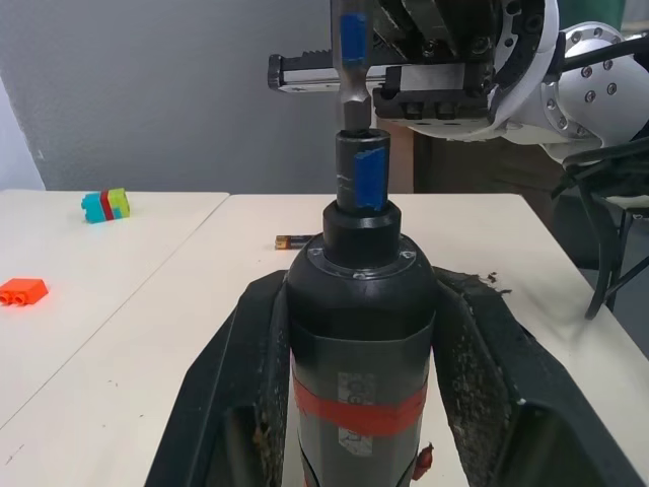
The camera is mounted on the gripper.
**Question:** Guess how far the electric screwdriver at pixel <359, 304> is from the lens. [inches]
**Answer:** around 3.0 inches

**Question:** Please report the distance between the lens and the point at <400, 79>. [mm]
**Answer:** around 126 millimetres

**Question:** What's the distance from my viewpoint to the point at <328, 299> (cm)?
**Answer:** around 7.9 centimetres

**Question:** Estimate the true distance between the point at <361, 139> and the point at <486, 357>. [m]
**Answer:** around 0.043 metres

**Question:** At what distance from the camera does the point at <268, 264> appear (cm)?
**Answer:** around 40.3 centimetres

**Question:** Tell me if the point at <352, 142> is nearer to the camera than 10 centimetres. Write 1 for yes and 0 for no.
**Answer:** 1

